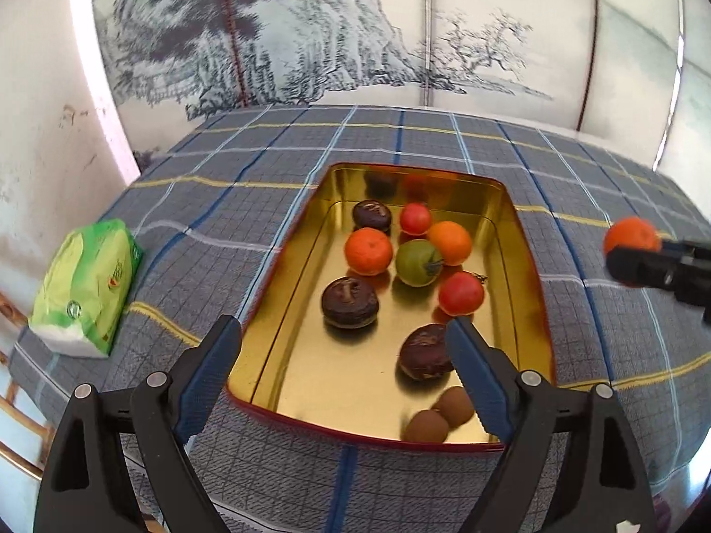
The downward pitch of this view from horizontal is 48°.
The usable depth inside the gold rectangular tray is 44 mm.
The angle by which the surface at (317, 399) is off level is 0°.
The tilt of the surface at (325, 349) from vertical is 89°.
